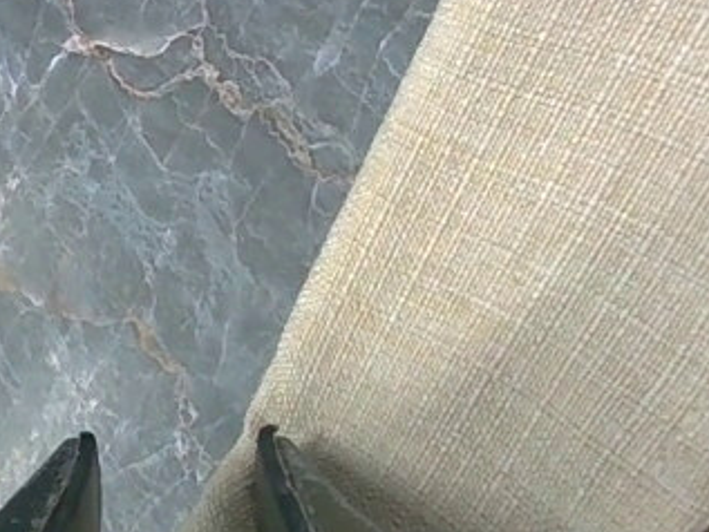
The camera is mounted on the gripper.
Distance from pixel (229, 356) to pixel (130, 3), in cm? roughly 7.9 centimetres
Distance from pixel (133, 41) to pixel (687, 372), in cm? roughly 12.5 centimetres
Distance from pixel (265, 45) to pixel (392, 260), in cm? roughly 5.3 centimetres
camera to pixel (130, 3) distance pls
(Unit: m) It's roughly 0.197 metres from the lens.
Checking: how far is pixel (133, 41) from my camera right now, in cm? I'd say 19.4 centimetres.
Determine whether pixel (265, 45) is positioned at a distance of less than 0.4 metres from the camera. yes
